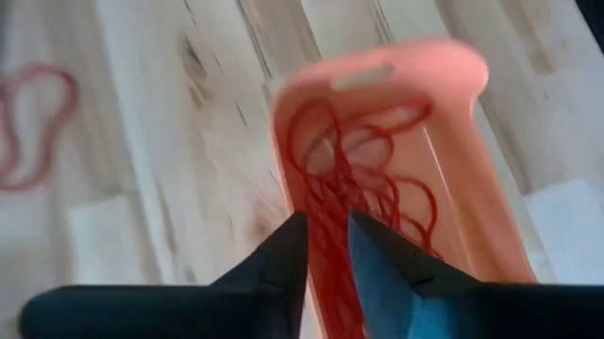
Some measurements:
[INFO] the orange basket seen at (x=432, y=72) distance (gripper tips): 9.8 centimetres
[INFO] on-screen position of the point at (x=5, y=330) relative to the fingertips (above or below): below
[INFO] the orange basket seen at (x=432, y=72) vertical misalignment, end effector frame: up by 5.1 centimetres
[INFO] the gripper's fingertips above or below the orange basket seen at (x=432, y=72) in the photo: below
